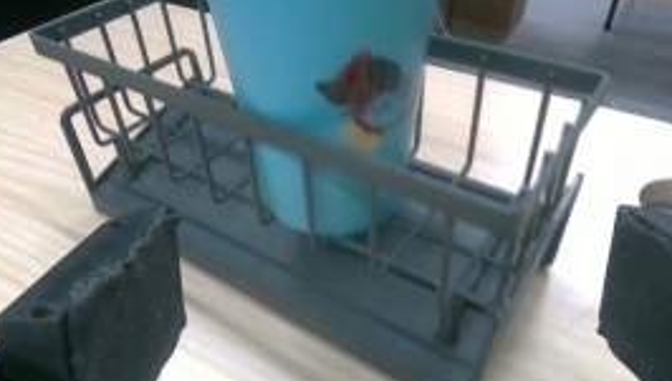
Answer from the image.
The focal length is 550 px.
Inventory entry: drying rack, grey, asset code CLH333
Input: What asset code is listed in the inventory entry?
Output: The asset code listed is CLH333.
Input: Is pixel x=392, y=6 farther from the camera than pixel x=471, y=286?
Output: No.
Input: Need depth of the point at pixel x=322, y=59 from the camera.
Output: 0.163 m.
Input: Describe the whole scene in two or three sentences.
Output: A light blue cup with a dark brown and red design stands in a dark grey wire-sided rack on a light wood-grain surface. Two black gripper fingers come in from the left and right edges. A grey floor and part of a brown object show in the background.
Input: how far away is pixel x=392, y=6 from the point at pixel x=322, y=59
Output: 0.025 m.
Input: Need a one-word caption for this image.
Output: Rack
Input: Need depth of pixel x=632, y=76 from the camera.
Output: 1.781 m.
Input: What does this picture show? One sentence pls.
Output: A robot gripper's view of a blue cup sitting in a grey rack on a pale wooden surface.
